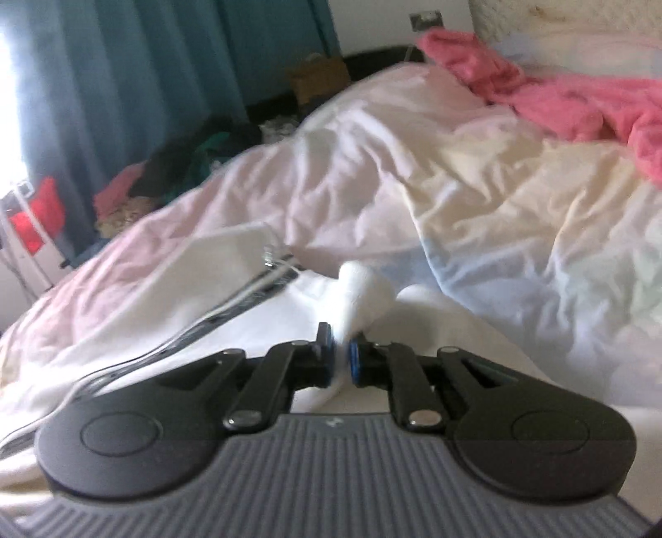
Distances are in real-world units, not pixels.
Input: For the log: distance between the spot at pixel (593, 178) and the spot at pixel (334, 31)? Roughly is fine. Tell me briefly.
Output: They're about 180 cm apart.
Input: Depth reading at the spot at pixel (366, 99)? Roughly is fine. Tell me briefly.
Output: I'd say 52 cm.
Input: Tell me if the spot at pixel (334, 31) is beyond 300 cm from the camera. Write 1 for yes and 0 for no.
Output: 0
